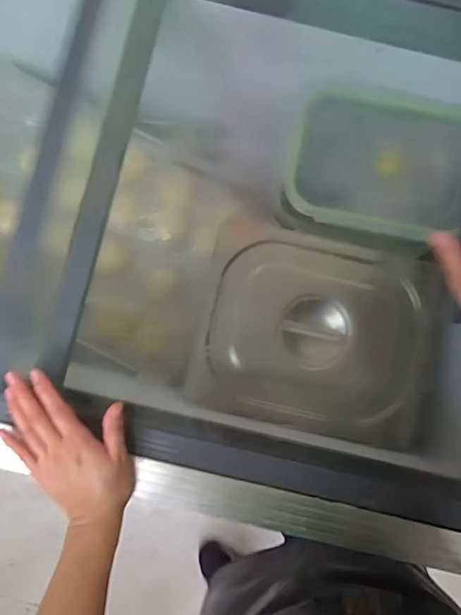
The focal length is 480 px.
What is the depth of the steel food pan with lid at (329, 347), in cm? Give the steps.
Endpoints: (204, 302), (434, 357)
Real size ~ 34.8 cm
Size in pixels = sqrt((434 - 204)**2 + (357 - 302)**2) = 236 px
Distance = focal length * real size / size in pixels = 480 * 34.8 / 236 = 70.8 cm
